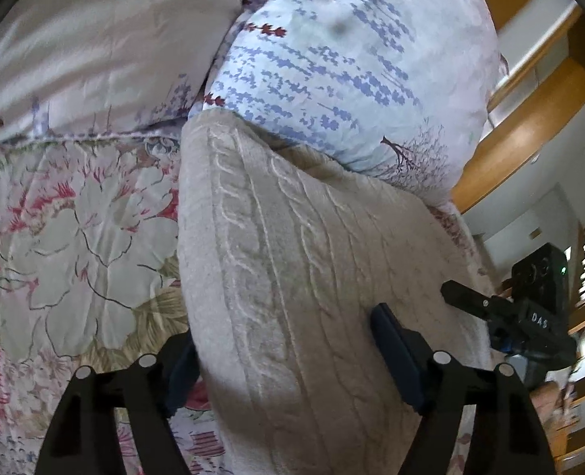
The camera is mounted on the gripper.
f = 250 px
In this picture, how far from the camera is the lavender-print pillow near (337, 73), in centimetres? 15.4 centimetres
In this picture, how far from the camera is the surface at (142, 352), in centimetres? 9.1 centimetres
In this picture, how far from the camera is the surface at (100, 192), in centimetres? 11.5 centimetres
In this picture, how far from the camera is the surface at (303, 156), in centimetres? 18.8 centimetres
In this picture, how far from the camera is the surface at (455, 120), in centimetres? 21.7 centimetres
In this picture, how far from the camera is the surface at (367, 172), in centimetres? 23.8 centimetres
